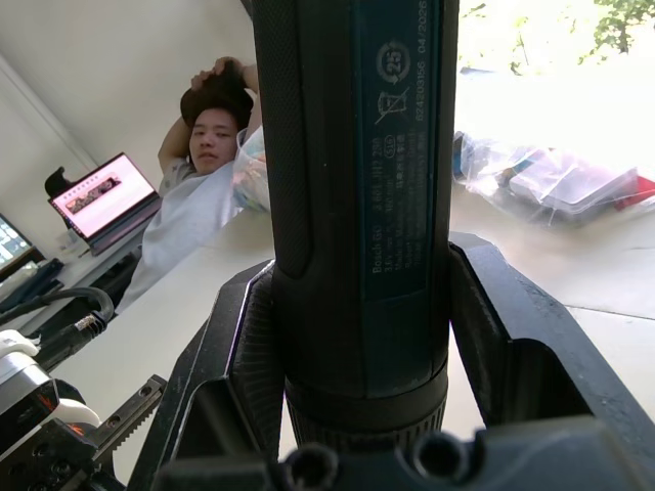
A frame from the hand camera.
Going straight from the surface at (190, 224) to the electric screwdriver seen at (352, 206) covers 858mm.
From the viewpoint of this photo, the surface at (10, 429) is 163mm away.
Ranking the surface at (407, 428) and the surface at (82, 401) by depth, the farther comes out as the surface at (82, 401).
As far as I can tell, the electric screwdriver seen at (352, 206) is 63mm from the camera.
